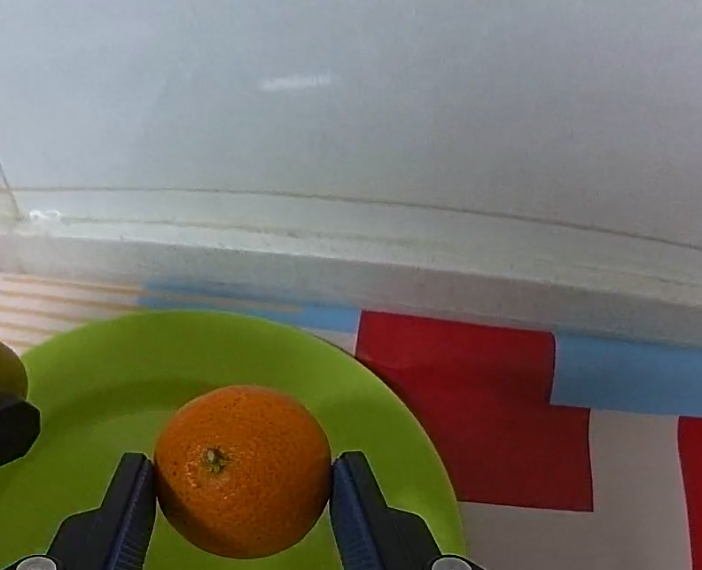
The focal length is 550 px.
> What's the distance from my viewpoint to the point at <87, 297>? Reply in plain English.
Relative to the camera, the point at <87, 297> sits at a depth of 24.5 cm.
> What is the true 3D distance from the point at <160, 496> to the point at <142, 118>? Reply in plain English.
The estimated distance from the point at <142, 118> to the point at <160, 496> is 16.1 cm.
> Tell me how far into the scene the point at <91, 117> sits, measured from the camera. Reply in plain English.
Measured from the camera, the point at <91, 117> is 21.0 cm away.
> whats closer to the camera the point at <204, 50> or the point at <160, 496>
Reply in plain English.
Between the point at <204, 50> and the point at <160, 496>, the one closer to the camera is the point at <160, 496>.
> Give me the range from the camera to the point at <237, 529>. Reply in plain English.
Measured from the camera, the point at <237, 529> is 10.2 cm away.
